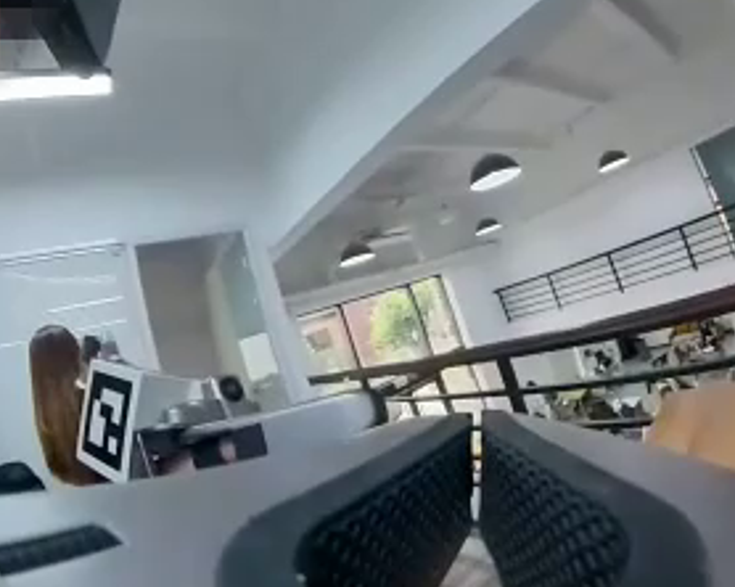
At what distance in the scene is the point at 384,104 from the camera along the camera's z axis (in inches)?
67.06

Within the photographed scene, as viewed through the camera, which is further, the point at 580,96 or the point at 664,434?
the point at 580,96

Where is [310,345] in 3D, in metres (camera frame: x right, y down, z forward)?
(-0.887, 0.801, 6.451)

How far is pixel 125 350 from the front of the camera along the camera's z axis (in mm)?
2589

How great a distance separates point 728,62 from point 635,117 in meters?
1.607

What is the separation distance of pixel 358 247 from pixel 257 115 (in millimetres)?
2578

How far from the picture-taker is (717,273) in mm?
4364

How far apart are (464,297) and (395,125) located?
598.7cm

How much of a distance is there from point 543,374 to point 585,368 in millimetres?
854

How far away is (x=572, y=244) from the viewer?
6299mm

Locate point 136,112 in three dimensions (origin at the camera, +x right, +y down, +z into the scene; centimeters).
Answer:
(-183.7, -128.9, 282.4)

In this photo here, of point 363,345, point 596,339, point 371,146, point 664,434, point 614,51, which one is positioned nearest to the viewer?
point 664,434

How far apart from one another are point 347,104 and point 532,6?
45.29 inches

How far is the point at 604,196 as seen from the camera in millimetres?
5660

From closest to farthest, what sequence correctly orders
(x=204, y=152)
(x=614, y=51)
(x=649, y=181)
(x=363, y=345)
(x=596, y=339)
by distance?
1. (x=596, y=339)
2. (x=204, y=152)
3. (x=614, y=51)
4. (x=649, y=181)
5. (x=363, y=345)

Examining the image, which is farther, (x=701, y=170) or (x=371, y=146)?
(x=701, y=170)

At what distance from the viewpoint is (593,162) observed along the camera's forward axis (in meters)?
5.508

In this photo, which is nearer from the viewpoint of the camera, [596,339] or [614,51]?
[596,339]

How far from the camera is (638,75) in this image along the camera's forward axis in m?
4.153

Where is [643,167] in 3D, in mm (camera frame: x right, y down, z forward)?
(4239, -1885, 4999)

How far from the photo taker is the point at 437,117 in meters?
1.661

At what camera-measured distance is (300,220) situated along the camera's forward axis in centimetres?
267.7

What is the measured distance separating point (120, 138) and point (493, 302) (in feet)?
21.465
